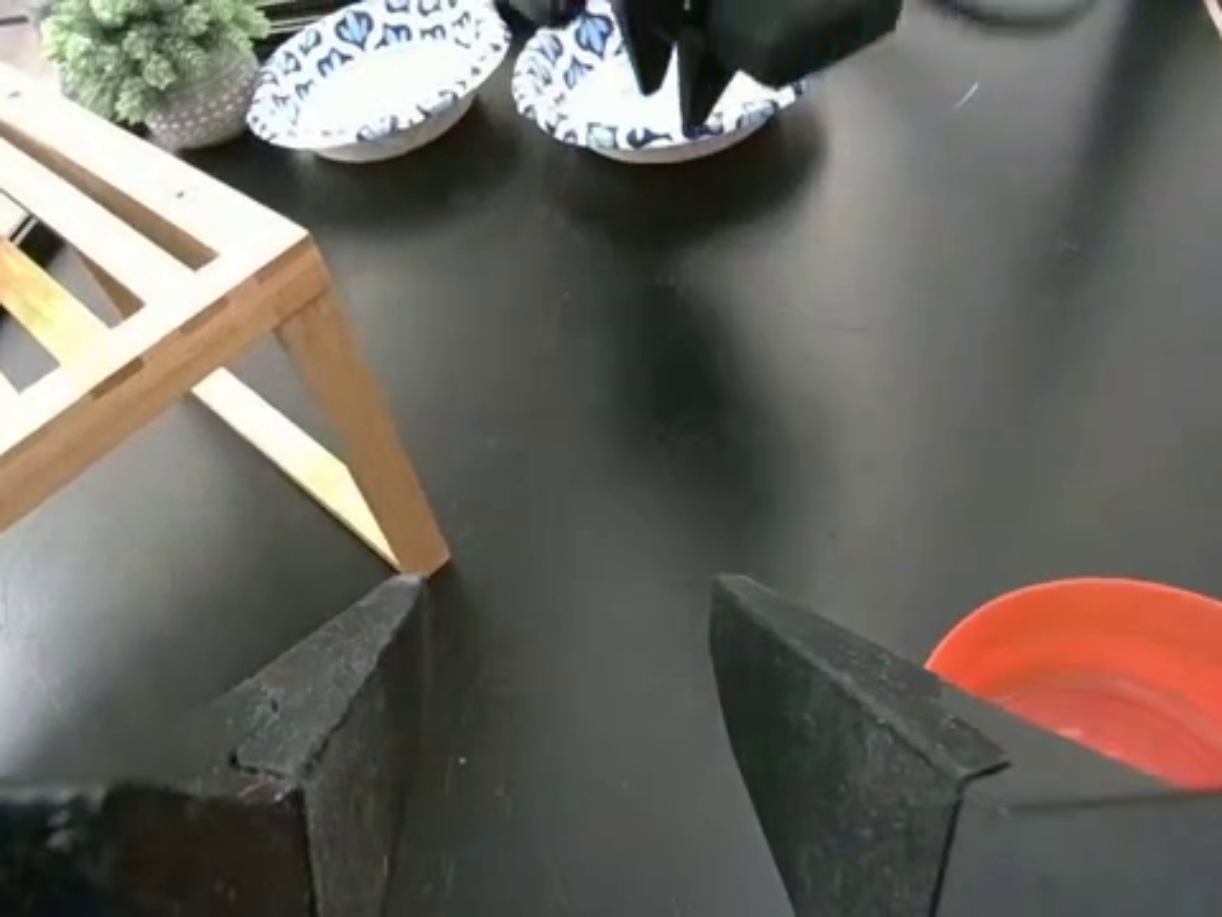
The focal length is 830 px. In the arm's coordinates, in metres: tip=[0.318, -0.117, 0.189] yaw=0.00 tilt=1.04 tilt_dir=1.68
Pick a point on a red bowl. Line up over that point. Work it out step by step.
Red bowl: at (1126, 689)
Where the gripper would land: (639, 907)
Offset right in the image ≈ 0.154 m
Offset up in the image ≈ 0.050 m
Image right, in the arm's axes = (cos(yaw), sin(yaw)) = (cos(0.00), sin(0.00)) = (1.000, 0.000)
Image up, in the arm's axes = (-sin(yaw), cos(yaw)) = (0.000, 1.000)
Move = offset right × image right + offset up × image up = 0.154 × (1.000, 0.000) + 0.050 × (0.000, 1.000) = (0.154, 0.050) m
Goal = tip + move = (0.318, -0.117) + (0.154, 0.050) = (0.472, -0.067) m
Length of the move = √(0.154² + 0.050²) = 0.162 m
Already lined up (within 0.02 m)? 0.162 ≥ 0.02, so no
